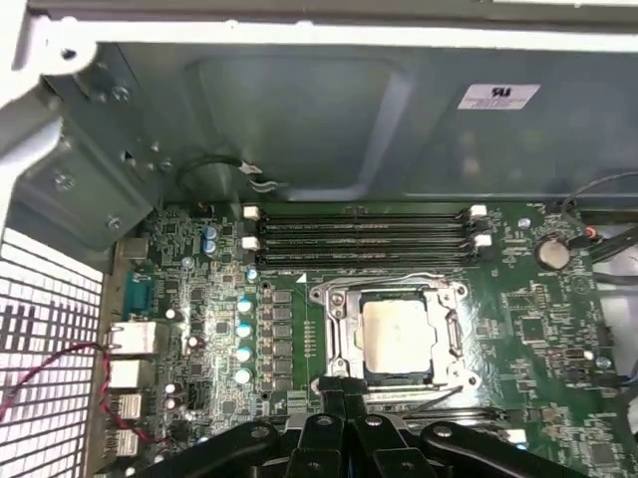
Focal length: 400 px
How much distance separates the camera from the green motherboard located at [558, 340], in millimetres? Depth: 255 mm.
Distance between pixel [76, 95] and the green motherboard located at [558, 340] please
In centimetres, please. 29.3 cm
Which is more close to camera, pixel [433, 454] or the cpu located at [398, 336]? The nearer one is pixel [433, 454].
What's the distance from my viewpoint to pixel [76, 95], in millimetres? 136 mm, roughly.
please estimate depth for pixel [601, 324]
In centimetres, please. Approximately 25.8 cm.
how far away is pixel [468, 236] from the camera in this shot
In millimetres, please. I'd say 264 mm.
